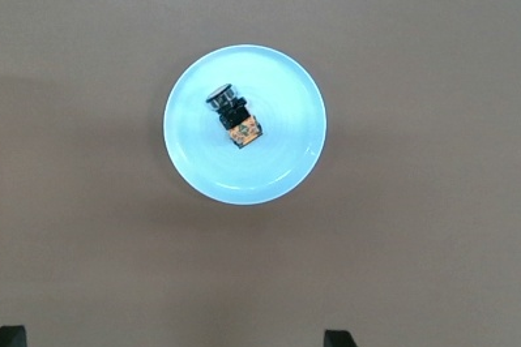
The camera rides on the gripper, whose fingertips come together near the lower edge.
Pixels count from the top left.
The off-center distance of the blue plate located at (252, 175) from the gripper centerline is 62 mm right.
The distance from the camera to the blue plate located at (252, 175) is 607 mm.
